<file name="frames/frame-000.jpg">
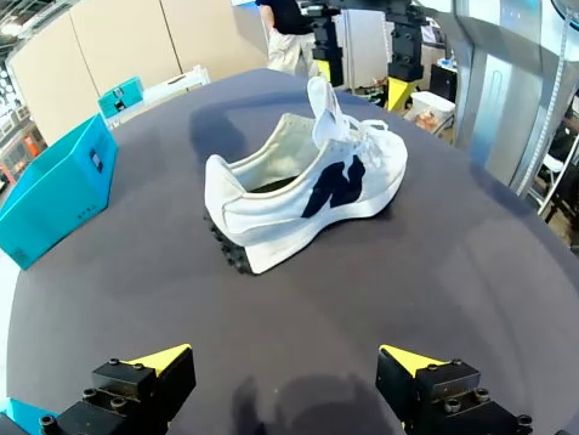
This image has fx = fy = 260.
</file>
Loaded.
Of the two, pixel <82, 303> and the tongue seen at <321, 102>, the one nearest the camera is the tongue seen at <321, 102>.
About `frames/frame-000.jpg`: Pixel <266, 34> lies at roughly 184.1 cm from the camera.
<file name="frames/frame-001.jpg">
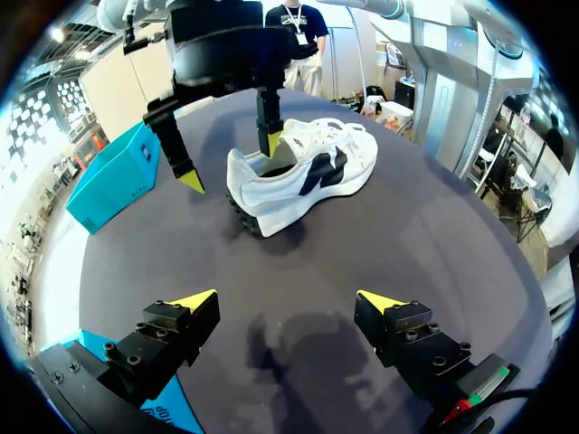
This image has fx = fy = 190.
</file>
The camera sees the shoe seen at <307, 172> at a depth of 24.3 cm.
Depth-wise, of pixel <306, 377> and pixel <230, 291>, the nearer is pixel <306, 377>.
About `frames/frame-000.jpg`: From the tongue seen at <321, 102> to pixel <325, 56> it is 5.3 cm.
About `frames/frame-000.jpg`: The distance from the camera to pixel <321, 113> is 23.0 cm.
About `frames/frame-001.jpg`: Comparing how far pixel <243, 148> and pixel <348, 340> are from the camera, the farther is pixel <243, 148>.
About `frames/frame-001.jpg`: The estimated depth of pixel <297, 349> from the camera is 18.2 cm.
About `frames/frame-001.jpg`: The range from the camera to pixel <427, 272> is 20.8 cm.
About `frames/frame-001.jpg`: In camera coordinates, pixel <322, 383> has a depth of 15.2 cm.
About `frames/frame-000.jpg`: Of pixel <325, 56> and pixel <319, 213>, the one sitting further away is pixel <319, 213>.
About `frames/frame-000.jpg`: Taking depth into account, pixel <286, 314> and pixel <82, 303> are 30.5 cm apart.
